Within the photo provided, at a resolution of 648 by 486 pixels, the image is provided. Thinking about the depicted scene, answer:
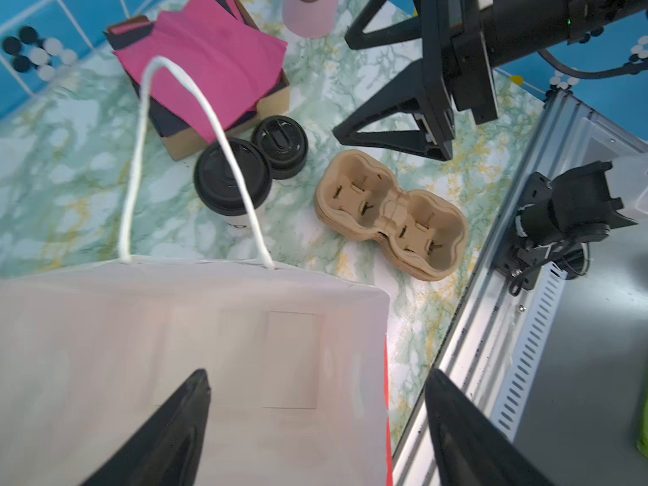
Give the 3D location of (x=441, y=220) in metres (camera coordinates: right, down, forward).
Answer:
(0.169, -0.031, 0.419)

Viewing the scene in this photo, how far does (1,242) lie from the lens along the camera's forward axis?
37.1 centimetres

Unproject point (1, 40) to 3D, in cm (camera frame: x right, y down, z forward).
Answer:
(-45.4, -26.4, 36.9)

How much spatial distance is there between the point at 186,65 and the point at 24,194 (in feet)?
0.934

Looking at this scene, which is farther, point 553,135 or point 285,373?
point 553,135

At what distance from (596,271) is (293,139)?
0.541m

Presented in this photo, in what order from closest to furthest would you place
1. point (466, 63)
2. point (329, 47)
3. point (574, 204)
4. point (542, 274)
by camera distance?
1. point (466, 63)
2. point (574, 204)
3. point (542, 274)
4. point (329, 47)

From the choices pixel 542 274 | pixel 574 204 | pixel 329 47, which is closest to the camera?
pixel 574 204

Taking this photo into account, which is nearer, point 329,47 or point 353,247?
point 353,247

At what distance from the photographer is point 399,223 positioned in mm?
390

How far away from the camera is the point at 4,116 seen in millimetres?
424

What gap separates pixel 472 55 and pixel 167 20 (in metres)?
0.473

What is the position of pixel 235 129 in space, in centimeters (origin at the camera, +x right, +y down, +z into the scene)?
(-13.8, -16.8, 43.5)

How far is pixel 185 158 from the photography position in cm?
43.4

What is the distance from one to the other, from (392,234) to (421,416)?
0.231m

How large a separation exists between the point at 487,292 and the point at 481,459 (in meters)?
0.454

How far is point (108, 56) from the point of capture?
450mm

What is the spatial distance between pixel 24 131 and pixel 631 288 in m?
0.990

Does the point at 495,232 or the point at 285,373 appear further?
the point at 495,232

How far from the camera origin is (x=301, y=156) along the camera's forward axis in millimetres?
437

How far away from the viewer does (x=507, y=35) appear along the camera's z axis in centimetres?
15.0

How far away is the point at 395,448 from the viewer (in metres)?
0.397

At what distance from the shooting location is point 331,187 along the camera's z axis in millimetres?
401
